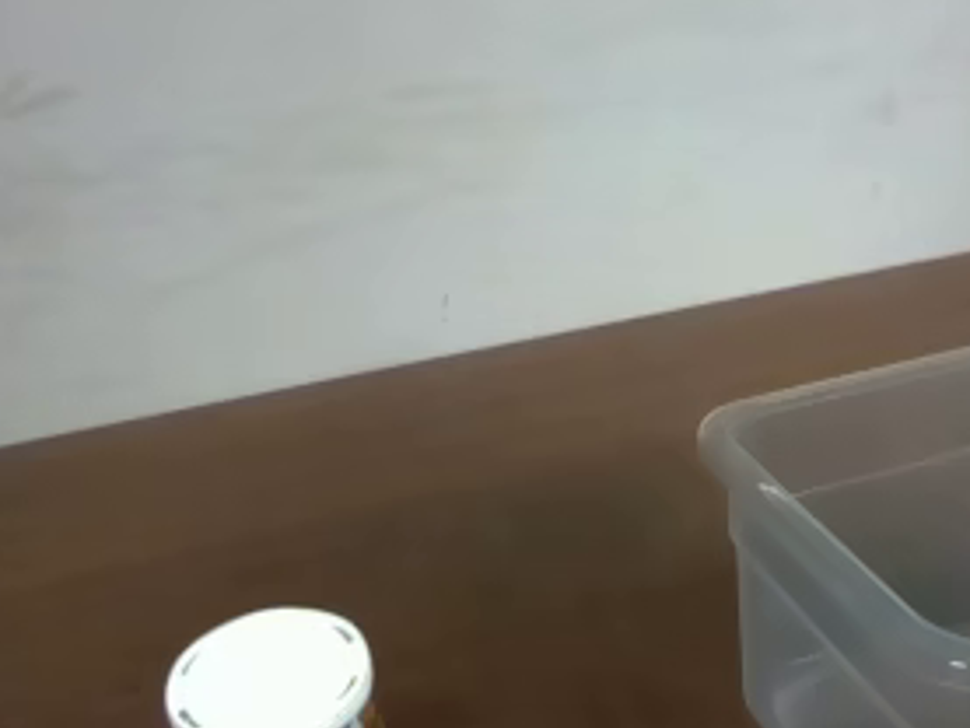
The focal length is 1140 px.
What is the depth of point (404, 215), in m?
0.605
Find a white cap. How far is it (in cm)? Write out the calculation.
Location: (271, 684)
Endpoints: (170, 708), (367, 659)
Size in pixels = sqrt((367 - 170)^2 + (708 - 659)^2) = 203 px
Physical size: about 3.2 cm
Distance from the camera = focal length * physical size / size in pixels = 1140 * 3.2 / 203 = 18.0 cm
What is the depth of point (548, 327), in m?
0.655
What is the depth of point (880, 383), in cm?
33.9
